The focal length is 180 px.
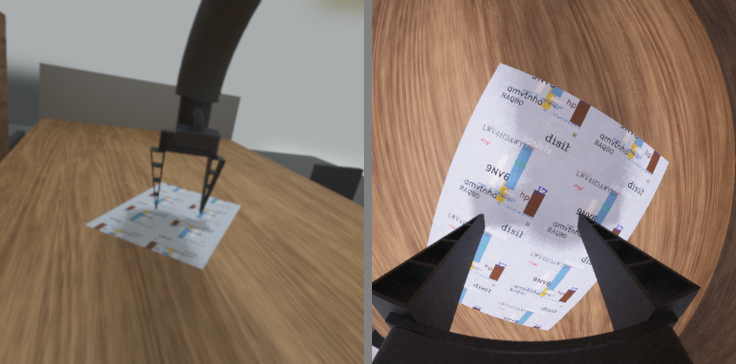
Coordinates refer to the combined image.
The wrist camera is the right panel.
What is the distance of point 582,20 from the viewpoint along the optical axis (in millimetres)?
136

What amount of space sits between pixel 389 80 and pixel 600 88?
0.794 feet

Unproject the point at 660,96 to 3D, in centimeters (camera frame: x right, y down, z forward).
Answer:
(12.5, -9.6, 16.3)

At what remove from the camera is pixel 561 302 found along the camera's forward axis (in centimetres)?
20.2

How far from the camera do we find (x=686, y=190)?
0.192 metres

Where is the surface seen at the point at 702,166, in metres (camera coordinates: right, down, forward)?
(0.210, -0.021, 0.189)

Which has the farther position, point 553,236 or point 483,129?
point 553,236

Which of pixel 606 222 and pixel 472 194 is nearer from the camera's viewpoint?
pixel 472 194

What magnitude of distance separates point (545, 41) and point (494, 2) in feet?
0.286

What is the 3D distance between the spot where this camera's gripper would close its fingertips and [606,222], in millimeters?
85

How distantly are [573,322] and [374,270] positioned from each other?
0.349 metres

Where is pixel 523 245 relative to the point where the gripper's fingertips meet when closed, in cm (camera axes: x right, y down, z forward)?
(-1.1, 3.3, 2.9)

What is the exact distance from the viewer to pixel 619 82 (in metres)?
0.155

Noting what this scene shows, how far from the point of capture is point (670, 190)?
187mm

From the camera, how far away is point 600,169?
0.558 feet

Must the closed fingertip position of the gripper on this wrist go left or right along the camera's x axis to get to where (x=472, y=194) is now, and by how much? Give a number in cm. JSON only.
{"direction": "left", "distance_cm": 6.0}

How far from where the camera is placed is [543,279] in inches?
7.46

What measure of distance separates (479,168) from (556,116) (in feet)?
0.282

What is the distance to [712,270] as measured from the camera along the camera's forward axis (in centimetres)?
25.2

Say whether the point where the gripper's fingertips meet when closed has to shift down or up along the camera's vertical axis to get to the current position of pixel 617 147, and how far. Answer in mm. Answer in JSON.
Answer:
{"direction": "up", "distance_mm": 68}

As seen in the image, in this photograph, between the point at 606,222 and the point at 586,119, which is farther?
the point at 606,222

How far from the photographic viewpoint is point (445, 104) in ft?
0.453

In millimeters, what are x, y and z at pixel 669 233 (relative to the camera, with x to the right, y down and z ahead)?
(159, 69, 201)

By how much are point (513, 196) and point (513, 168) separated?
0.027 metres

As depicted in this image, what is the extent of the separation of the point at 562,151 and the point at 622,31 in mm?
165
